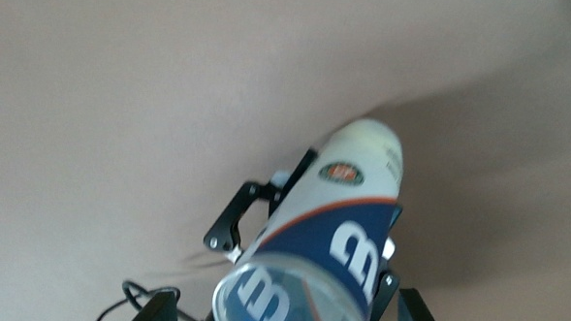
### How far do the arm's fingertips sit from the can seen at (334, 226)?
around 37 millimeters

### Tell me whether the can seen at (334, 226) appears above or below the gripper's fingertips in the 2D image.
above

